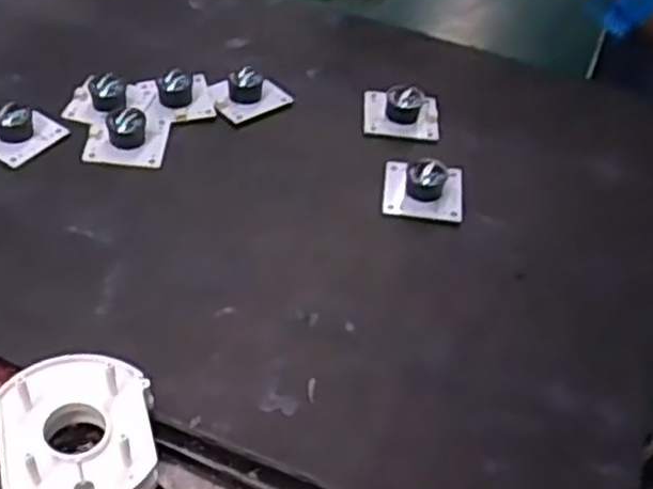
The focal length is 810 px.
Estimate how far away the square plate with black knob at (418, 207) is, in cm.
44.7
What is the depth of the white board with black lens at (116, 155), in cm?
46.3
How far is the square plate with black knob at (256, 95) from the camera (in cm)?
49.6
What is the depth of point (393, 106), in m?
0.48
